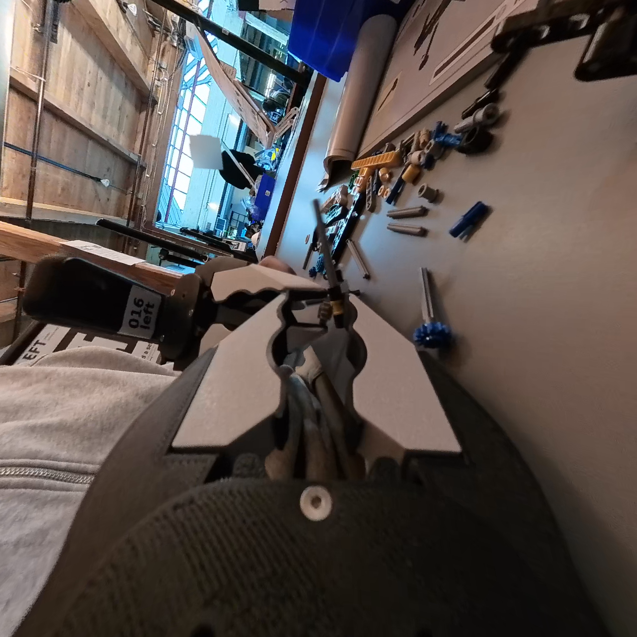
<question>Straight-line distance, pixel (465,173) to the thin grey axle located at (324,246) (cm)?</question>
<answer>7.6 cm.</answer>
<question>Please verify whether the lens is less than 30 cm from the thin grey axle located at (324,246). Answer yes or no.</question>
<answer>Yes.</answer>
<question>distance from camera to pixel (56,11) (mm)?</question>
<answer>2609 mm.</answer>
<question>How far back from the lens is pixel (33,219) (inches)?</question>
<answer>116.7 in.</answer>
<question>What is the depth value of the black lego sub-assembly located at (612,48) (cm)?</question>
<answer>6.2 cm.</answer>
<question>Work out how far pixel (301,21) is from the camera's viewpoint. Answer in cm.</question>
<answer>28.6 cm.</answer>
